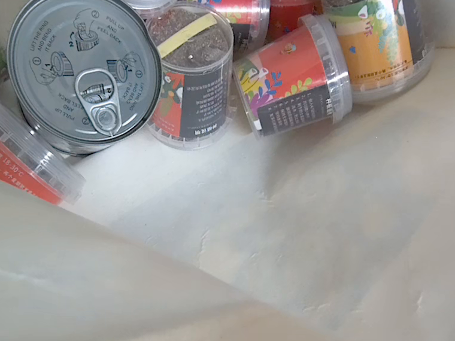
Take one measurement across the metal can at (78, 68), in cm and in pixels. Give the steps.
True size ≈ 7.3 cm
Edges: (17, 96), (149, 36)
Apparent size = √((149 − 17)² + (96 − 36)²) = 145 px
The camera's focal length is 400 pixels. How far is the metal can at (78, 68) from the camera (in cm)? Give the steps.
Depth = focal length × true size ÷ apparent size = 400 × 7.3 ÷ 145 = 20.1 cm
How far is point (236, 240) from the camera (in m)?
0.273
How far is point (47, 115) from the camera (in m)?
0.192
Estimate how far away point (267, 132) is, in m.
0.283
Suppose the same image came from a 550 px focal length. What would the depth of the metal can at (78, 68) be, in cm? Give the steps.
Depth = focal length × true size ÷ apparent size = 550 × 7.3 ÷ 145 = 27.7 cm
